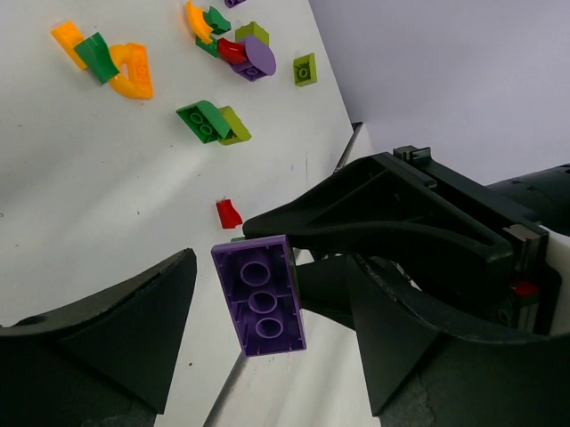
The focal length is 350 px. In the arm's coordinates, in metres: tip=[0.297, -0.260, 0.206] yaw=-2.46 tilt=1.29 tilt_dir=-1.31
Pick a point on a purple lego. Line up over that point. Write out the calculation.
Purple lego: at (256, 273)
Where the gripper would land: (270, 256)
Gap right in the picture ~ 0.001 m
Gap up in the picture ~ -0.007 m
Picture right, in the arm's axes = (cos(yaw), sin(yaw)) = (cos(-2.46), sin(-2.46)) = (-0.777, -0.630)
Picture up, in the arm's axes = (-sin(yaw), cos(yaw)) = (0.630, -0.777)
Move = gap right * picture right + gap up * picture up = 0.001 * (-0.777, -0.630) + (-0.007) * (0.630, -0.777) = (-0.005, 0.005) m
Goal = tip + move = (0.297, -0.260) + (-0.005, 0.005) = (0.292, -0.255) m
Length of the move = sqrt((-0.005)**2 + 0.005**2) = 0.007 m
Lined up before the move (within 0.02 m)? 0.007 < 0.02, so yes
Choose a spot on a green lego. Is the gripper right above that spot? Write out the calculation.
Green lego: at (92, 49)
Where the gripper would land: (270, 256)
Gap right in the picture ~ -0.011 m
Gap up in the picture ~ 0.161 m
Picture right, in the arm's axes = (cos(yaw), sin(yaw)) = (cos(-2.46), sin(-2.46)) = (-0.777, -0.630)
Picture up, in the arm's axes = (-sin(yaw), cos(yaw)) = (0.630, -0.777)
Move = gap right * picture right + gap up * picture up = -0.011 * (-0.777, -0.630) + 0.161 * (0.630, -0.777) = (0.110, -0.118) m
Goal = tip + move = (0.297, -0.260) + (0.110, -0.118) = (0.407, -0.378) m
Length of the move = sqrt(0.110**2 + (-0.118)**2) = 0.161 m
Lined up (within 0.02 m)? 0.161 >= 0.02, so no
